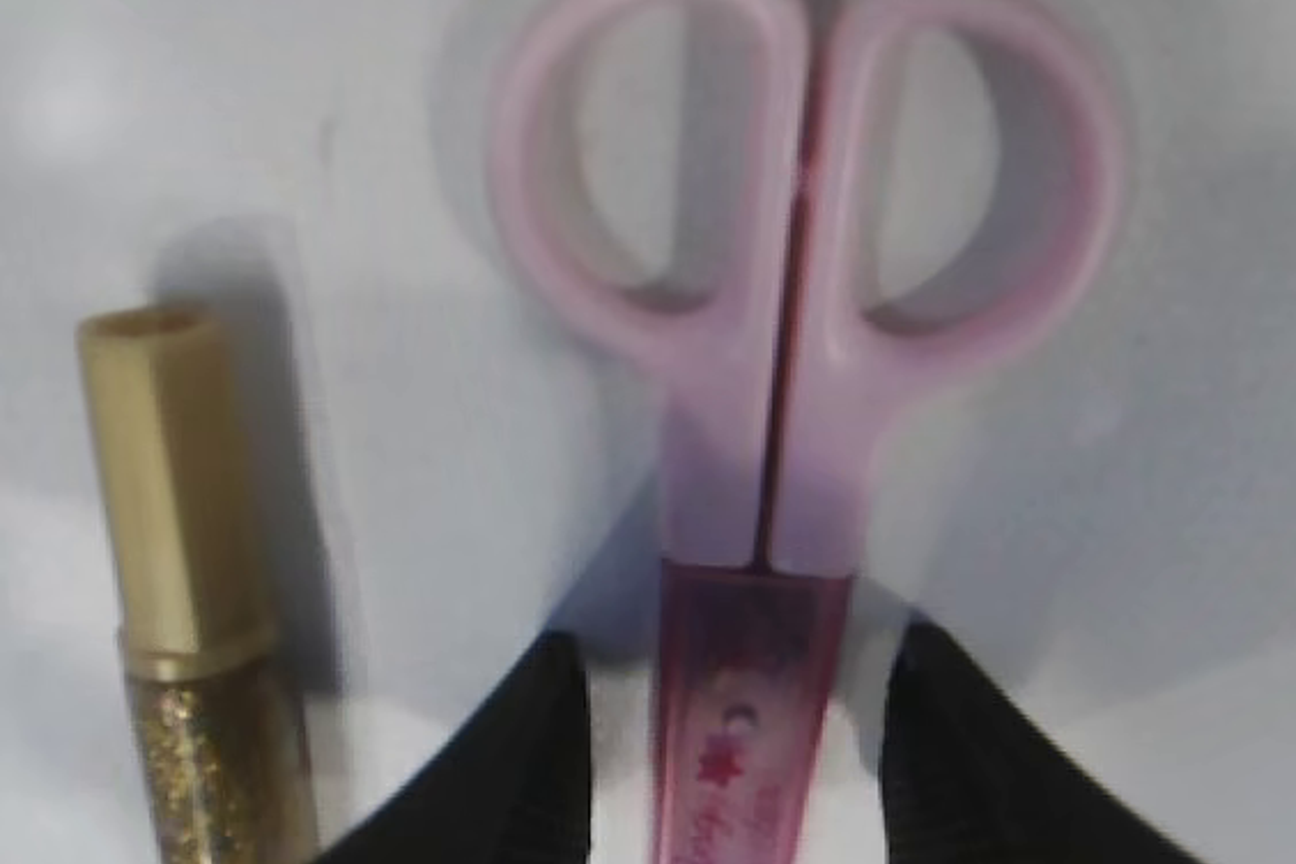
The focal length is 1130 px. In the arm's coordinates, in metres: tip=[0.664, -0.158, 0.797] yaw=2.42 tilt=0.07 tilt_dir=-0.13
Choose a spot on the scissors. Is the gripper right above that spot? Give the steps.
Scissors: at (761, 605)
Going straight down, the gripper lands at: (729, 662)
Offset right in the picture ≈ 0.003 m
Offset up in the picture ≈ 0.013 m
Picture right, in the arm's axes = (cos(yaw), sin(yaw)) = (cos(2.42), sin(2.42)) = (-0.751, 0.661)
Picture up, in the arm's axes = (-sin(yaw), cos(yaw)) = (-0.661, -0.751)
Move = offset right * picture right + offset up * picture up = 0.003 * (-0.751, 0.661) + 0.013 * (-0.661, -0.751) = (-0.011, -0.008) m
New position = tip + move = (0.664, -0.158) + (-0.011, -0.008) = (0.653, -0.166) m
Length of the move = sqrt((-0.011)^2 + (-0.008)^2) = 0.014 m
Lined up (within 0.02 m)? 0.014 < 0.02, so yes
